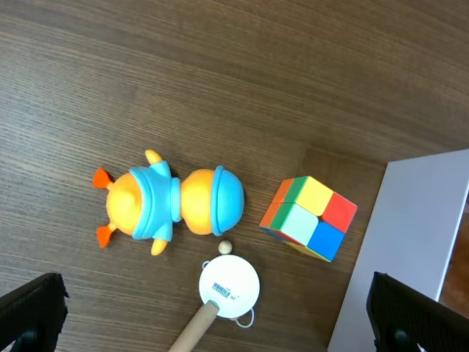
How far forward is the wooden handle near (194, 329), measured from the fingertips along where the gripper points? A rough figure will do. Answer in a sentence. Counting only the direction the gripper points, the wooden handle near (194, 329) is ahead of the jaw tips by 10 cm.
Say the move that gets the fingers lined up with the wooden handle near (194, 329). A rough figure will do. Answer in a sentence. Centering the claw on the wooden handle near (194, 329) means moving it 2 cm left and 15 cm down.
Could you estimate how far the colour cube near (309, 217) is from the camera? A rough figure will do. Answer in a sentence. The photo places the colour cube near (309, 217) at a depth of 24 cm.
L/R offset to the colour cube near (309, 217) from the tips? A rough figure will do. Answer in a sentence. The left/right displacement of the colour cube near (309, 217) relative to the tool tip is 7 cm right.
